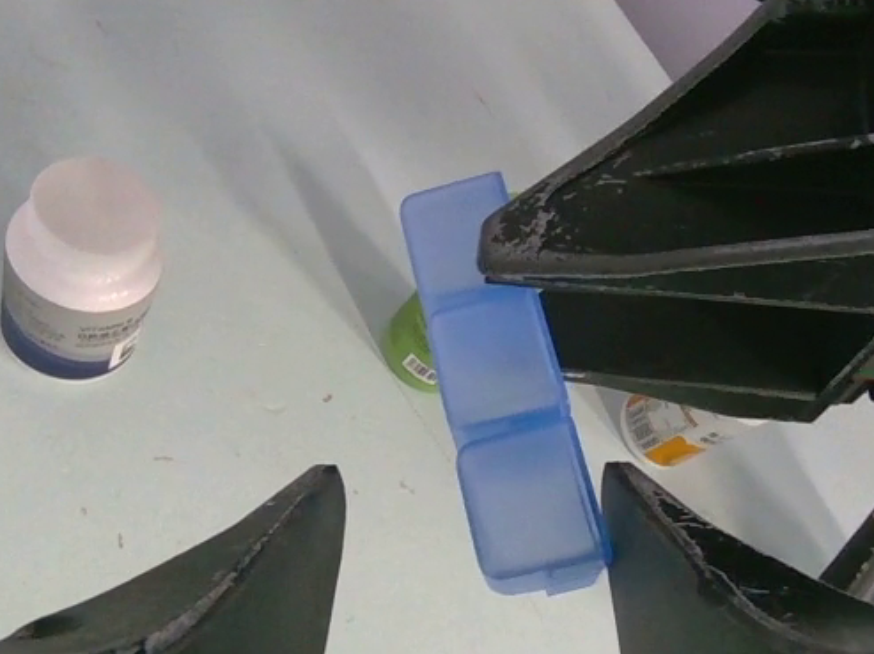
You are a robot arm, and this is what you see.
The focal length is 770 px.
Question: For the next grasp on the white pill bottle @ [82, 268], shift left or shift right?
(a) left
(b) right
Answer: a

Question: How much left-right adjustment before the fingers are lined up with the translucent blue pill box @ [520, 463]?
Answer: right: 0.4in

Question: After a 10in push forward along its pointing axis, is the end effector still shy of the white pill bottle @ [82, 268]?
(a) No
(b) Yes
Answer: a

